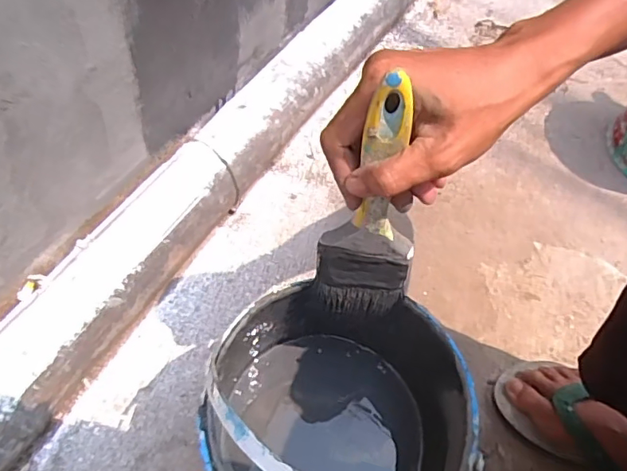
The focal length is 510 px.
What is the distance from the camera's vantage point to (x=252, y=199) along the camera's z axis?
64.4cm

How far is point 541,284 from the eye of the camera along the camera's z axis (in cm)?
62.6

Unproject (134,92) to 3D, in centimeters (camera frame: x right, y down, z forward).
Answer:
(-17.1, -13.6, 48.9)

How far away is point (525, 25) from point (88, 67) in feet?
1.093

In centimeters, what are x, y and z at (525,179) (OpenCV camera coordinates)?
(29.6, -7.8, 71.4)

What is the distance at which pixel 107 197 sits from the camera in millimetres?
528

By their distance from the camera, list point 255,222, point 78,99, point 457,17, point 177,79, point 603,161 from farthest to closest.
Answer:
point 457,17, point 603,161, point 255,222, point 177,79, point 78,99

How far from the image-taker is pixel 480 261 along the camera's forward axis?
0.635 m

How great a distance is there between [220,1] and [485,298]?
448 millimetres

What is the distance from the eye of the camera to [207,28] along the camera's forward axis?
1.792 ft

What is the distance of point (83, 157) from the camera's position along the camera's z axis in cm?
46.6

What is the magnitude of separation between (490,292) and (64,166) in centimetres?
47.8

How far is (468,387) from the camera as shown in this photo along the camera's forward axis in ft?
1.159

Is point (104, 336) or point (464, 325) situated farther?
point (464, 325)

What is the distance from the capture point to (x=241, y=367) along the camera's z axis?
0.447 m

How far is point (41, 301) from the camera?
469 millimetres

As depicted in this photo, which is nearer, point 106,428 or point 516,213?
point 106,428

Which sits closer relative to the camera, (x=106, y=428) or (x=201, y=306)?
(x=106, y=428)

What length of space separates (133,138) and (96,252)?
0.122m

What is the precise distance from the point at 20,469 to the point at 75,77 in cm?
34.9

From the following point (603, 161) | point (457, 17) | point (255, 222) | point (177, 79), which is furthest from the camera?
point (457, 17)

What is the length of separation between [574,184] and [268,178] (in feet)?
1.431

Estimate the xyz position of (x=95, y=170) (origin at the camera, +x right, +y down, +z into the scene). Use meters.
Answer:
(-0.208, -0.062, 0.489)
